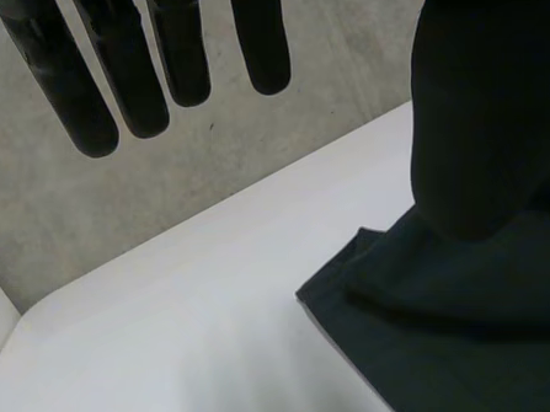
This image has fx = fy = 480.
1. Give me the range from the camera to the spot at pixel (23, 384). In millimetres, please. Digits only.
457
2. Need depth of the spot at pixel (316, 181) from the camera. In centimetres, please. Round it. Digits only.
59
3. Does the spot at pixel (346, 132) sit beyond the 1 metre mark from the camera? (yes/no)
no
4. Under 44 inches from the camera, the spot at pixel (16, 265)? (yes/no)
yes
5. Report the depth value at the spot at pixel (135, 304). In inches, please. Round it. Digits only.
20
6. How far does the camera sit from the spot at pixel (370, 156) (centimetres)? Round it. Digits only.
58
